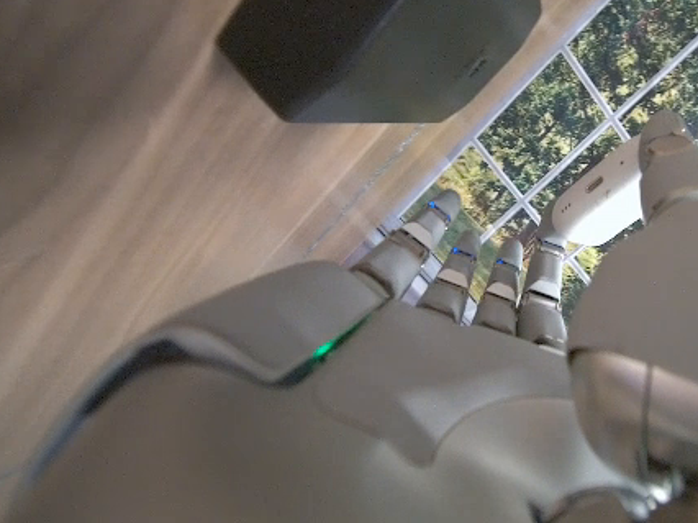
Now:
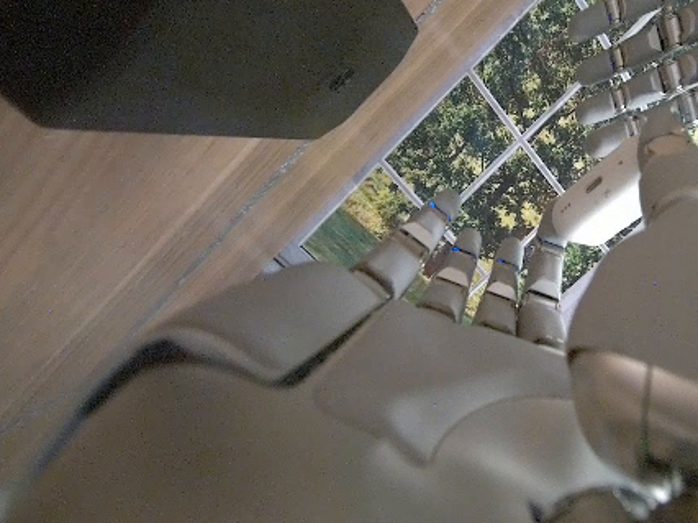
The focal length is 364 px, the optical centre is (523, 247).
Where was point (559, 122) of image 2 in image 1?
[654, 99]
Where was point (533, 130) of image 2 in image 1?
[625, 108]
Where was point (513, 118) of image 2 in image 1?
[605, 96]
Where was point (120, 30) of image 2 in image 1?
[348, 34]
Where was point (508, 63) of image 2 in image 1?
[604, 37]
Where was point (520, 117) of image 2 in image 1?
[612, 94]
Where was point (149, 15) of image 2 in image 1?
[372, 20]
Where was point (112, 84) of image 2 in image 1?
[336, 83]
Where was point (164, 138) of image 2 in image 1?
[328, 124]
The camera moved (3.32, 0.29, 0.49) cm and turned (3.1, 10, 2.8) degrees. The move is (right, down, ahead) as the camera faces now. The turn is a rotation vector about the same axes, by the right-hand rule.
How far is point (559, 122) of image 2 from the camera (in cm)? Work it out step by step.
Same point in image 1: (654, 99)
Lens distortion: small, but non-square pixels can throw off triangulation
Estimated depth ≈ 61.4 cm
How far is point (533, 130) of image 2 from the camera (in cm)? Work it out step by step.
Same point in image 1: (625, 108)
Lens distortion: small, but non-square pixels can throw off triangulation
Estimated depth ≈ 61.2 cm
